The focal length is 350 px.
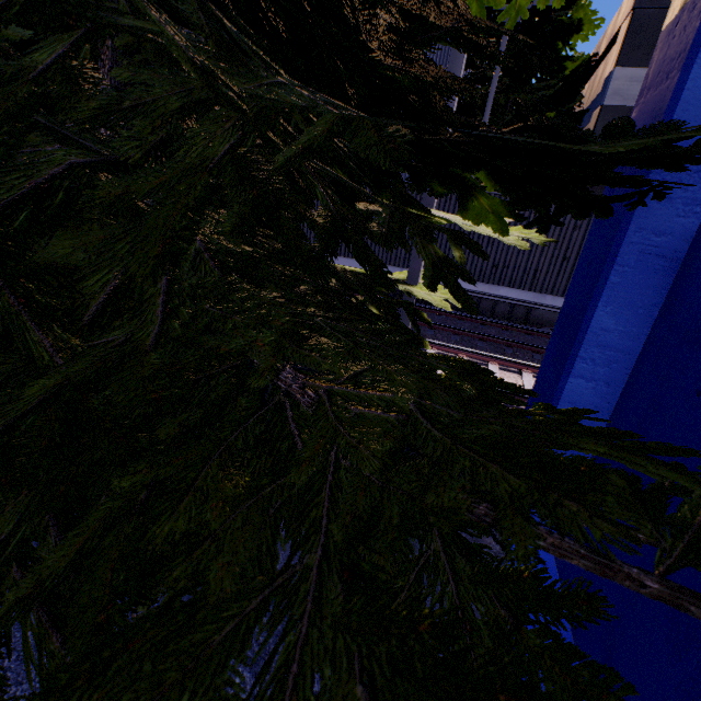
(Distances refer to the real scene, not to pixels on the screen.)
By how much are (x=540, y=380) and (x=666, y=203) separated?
2072 millimetres

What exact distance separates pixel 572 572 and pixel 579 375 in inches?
73.7

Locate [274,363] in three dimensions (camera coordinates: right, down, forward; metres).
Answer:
(-0.28, 0.05, 1.27)

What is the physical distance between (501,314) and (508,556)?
10507mm

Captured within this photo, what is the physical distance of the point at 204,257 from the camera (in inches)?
77.0

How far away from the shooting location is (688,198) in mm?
2721

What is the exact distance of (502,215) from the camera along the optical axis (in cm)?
301

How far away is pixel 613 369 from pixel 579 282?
0.97 metres

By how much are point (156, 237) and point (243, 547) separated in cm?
75

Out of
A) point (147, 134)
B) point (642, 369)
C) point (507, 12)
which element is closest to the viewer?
point (147, 134)

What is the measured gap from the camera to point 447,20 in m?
1.36

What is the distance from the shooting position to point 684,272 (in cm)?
279

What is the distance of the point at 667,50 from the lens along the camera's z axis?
290 cm

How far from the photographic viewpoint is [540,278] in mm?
9664

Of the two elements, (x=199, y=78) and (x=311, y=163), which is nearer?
(x=199, y=78)

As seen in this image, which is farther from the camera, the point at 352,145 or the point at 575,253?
the point at 575,253

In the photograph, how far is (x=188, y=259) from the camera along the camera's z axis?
6.30 feet

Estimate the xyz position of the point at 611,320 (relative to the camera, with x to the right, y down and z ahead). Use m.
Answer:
(2.33, -0.27, 3.13)

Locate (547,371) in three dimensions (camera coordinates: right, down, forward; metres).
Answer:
(2.23, 0.24, 3.98)

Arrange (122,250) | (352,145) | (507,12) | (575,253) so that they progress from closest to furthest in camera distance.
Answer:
1. (352,145)
2. (122,250)
3. (507,12)
4. (575,253)

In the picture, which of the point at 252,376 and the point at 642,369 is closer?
the point at 252,376

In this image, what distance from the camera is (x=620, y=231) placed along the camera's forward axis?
2949 millimetres

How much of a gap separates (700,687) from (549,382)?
2.46m
